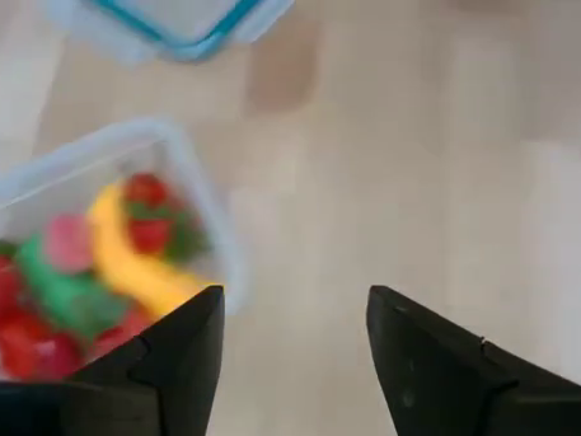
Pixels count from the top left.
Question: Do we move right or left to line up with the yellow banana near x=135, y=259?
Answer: I'd say left.

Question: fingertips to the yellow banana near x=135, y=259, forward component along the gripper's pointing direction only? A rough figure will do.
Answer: Still 4 inches.

